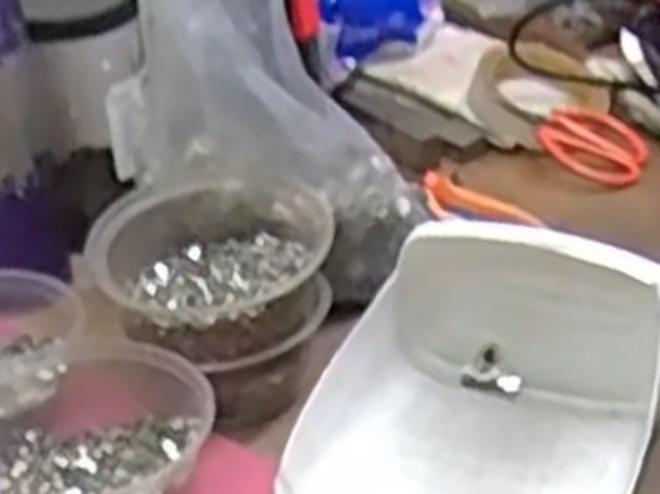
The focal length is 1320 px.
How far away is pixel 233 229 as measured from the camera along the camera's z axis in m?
0.697

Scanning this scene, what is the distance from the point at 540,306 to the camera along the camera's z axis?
2.167 feet

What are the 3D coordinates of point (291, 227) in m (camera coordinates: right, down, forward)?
(-0.019, -0.010, 0.686)

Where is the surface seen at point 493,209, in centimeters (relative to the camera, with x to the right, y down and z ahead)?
(10.1, -2.3, 81.2)

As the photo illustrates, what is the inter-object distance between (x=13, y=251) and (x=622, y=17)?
513 millimetres

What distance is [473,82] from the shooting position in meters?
0.927

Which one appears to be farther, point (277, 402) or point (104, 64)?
point (104, 64)

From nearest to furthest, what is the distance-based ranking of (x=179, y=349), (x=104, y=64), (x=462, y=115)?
(x=179, y=349)
(x=104, y=64)
(x=462, y=115)

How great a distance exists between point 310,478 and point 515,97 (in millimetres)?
427

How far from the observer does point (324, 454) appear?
596 mm

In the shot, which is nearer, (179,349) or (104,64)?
(179,349)

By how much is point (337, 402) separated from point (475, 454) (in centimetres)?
7.0

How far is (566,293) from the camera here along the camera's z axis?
65.2 centimetres

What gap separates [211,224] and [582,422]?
218mm

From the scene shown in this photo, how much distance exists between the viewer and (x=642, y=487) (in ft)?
1.930

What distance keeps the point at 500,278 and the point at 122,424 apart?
196 millimetres

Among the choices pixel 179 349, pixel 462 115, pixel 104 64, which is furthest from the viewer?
pixel 462 115

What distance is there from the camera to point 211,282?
68.2 centimetres

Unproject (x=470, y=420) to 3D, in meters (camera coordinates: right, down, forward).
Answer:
(0.068, 0.085, 0.642)

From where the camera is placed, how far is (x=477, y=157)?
0.910 metres

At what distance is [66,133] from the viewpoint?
2.762ft

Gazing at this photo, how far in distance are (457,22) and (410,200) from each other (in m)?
0.350
